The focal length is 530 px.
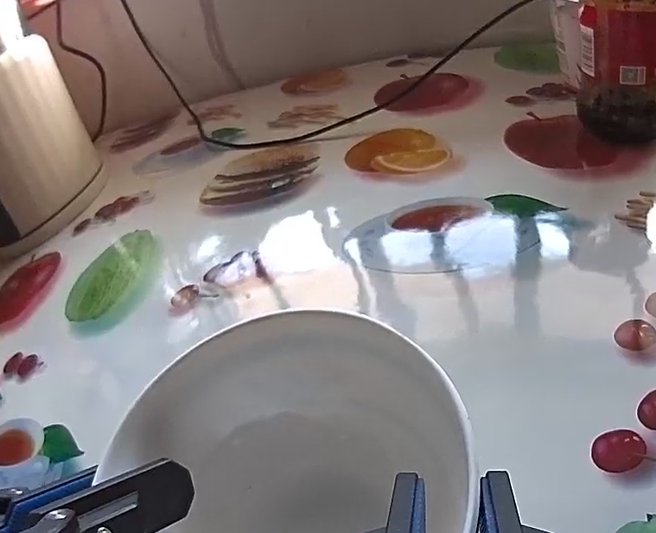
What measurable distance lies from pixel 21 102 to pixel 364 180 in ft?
1.059

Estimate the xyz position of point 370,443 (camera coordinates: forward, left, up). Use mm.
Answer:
(146, -11, -51)

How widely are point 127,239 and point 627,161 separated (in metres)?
0.357

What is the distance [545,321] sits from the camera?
8.51 inches

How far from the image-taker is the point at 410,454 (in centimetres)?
13.5

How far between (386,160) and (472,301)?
0.155 metres

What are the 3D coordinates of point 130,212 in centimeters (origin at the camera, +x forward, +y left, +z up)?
(42.7, 16.8, 4.9)

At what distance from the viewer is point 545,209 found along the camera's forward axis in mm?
275

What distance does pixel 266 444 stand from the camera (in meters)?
0.160

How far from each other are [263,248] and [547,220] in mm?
165

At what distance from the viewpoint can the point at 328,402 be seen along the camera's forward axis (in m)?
0.155

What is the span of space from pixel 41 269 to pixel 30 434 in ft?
0.626

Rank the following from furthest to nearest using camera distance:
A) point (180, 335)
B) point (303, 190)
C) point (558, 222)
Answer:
point (303, 190)
point (180, 335)
point (558, 222)

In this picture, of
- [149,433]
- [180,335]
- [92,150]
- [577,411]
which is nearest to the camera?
[149,433]

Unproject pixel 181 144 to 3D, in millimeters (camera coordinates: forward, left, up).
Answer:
(514, 151, 124)

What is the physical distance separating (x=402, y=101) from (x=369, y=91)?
5.1 centimetres

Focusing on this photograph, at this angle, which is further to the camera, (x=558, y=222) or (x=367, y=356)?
(x=558, y=222)

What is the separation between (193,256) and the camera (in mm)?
340

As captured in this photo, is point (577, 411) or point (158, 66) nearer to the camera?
point (577, 411)

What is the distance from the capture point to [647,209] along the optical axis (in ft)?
0.825

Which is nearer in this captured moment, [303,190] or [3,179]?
[303,190]

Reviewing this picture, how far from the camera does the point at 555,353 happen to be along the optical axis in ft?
0.661

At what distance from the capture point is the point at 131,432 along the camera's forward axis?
0.495 ft
